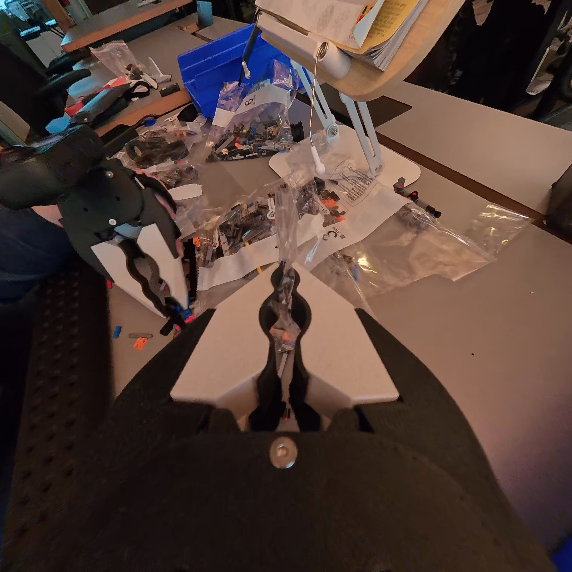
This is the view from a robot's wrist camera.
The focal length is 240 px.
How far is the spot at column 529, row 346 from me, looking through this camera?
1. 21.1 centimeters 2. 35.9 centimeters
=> 1
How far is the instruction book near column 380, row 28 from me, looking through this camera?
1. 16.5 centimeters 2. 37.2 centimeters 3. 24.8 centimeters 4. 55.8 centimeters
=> 1
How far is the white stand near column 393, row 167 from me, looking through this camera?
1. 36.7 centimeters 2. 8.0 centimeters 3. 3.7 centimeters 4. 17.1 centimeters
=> 1
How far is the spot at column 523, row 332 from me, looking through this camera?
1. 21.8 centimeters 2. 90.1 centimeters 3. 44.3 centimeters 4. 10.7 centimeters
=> 1
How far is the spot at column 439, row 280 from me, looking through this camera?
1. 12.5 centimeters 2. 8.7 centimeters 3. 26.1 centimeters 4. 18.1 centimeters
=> 3
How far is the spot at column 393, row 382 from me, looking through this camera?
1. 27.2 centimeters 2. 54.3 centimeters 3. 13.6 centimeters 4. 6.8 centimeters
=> 4
